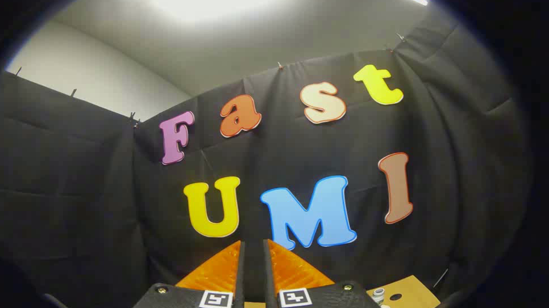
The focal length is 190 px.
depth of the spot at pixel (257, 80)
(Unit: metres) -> about 0.904 metres
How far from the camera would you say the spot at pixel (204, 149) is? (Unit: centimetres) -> about 88.8 centimetres
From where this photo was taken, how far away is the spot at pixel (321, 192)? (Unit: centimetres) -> about 66.8 centimetres
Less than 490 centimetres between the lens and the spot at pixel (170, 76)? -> yes
